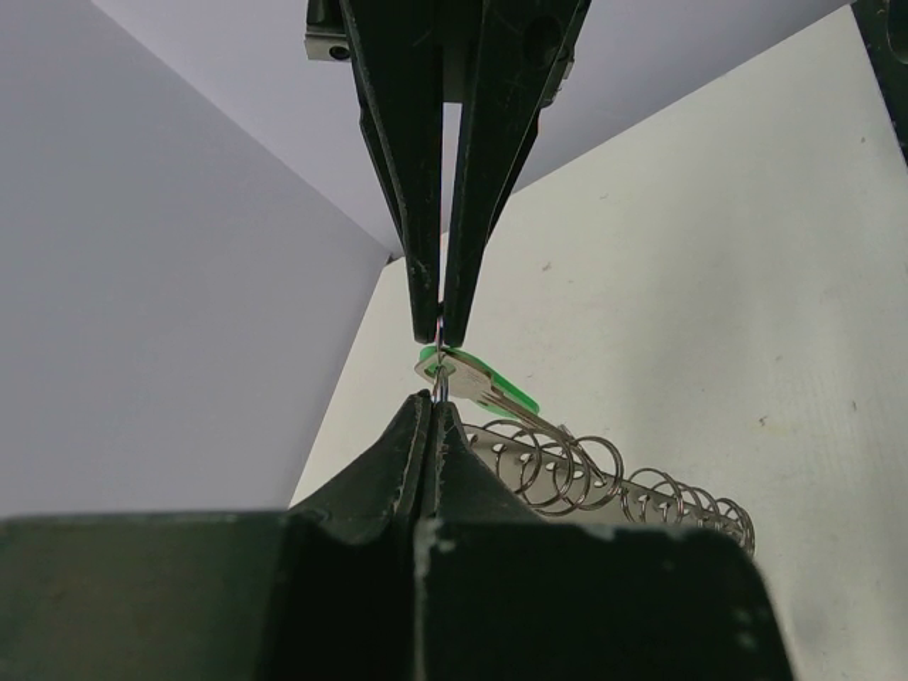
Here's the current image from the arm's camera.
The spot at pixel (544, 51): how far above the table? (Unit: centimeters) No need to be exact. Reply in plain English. It's 30 cm up.
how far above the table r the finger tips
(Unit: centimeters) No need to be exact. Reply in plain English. I'd estimate 26 cm.
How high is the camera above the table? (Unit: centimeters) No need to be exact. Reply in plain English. The camera is at 34 cm.
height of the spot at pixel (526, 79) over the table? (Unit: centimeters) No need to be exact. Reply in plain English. Its height is 30 cm.
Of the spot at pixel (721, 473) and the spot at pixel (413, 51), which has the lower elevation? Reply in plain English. It's the spot at pixel (721, 473).
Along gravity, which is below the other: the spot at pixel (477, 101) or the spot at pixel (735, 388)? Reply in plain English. The spot at pixel (735, 388) is lower.
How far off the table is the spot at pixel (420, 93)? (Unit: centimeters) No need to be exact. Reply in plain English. Its height is 31 cm.
